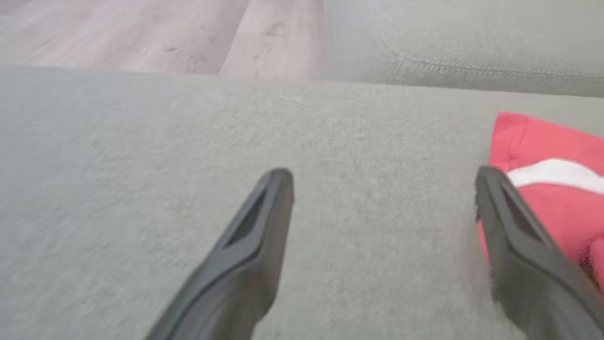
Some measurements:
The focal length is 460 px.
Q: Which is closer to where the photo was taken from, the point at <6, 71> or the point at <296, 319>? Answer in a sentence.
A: Between the point at <6, 71> and the point at <296, 319>, the one more in the foreground is the point at <296, 319>.
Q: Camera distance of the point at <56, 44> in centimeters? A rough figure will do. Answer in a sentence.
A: In this image, the depth of the point at <56, 44> is roughly 129cm.
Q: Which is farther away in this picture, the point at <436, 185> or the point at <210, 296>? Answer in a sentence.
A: Comparing the point at <436, 185> with the point at <210, 296>, the object at greater depth is the point at <436, 185>.
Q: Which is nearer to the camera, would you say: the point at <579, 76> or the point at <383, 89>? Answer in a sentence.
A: The nearer to the camera, of the point at <579, 76> and the point at <383, 89>, is the point at <383, 89>.
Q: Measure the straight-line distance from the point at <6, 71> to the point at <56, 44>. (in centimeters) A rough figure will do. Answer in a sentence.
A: The real-world distance between the point at <6, 71> and the point at <56, 44> is approximately 106cm.
